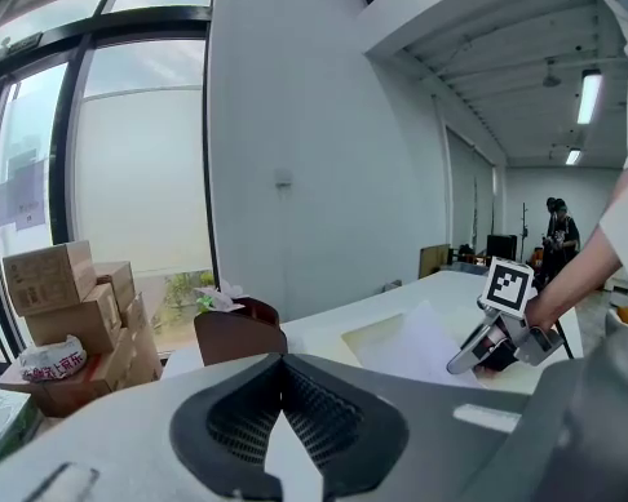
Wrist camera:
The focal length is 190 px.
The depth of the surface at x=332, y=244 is 120.9 cm.
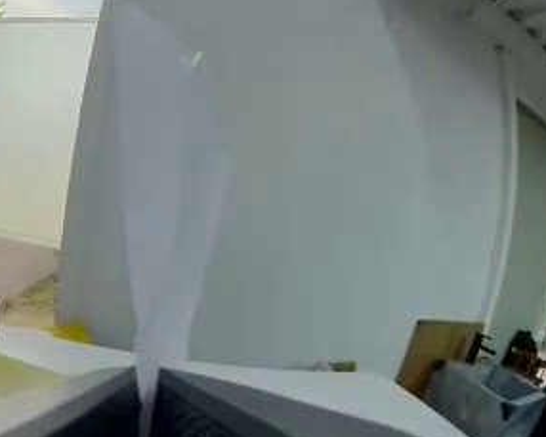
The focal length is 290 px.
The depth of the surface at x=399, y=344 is 145.9 cm.
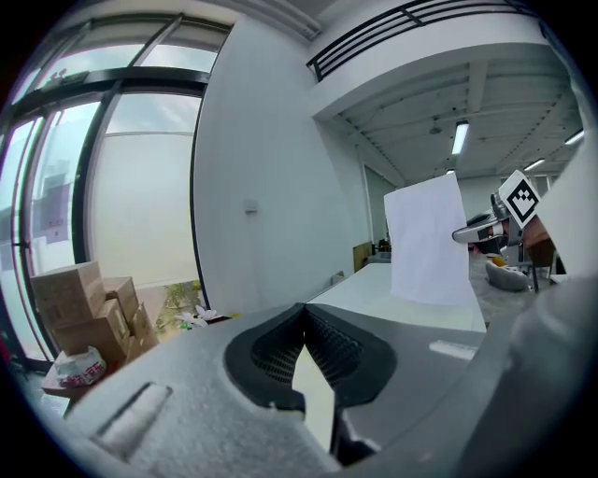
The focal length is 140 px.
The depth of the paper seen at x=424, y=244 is 26.9 cm.
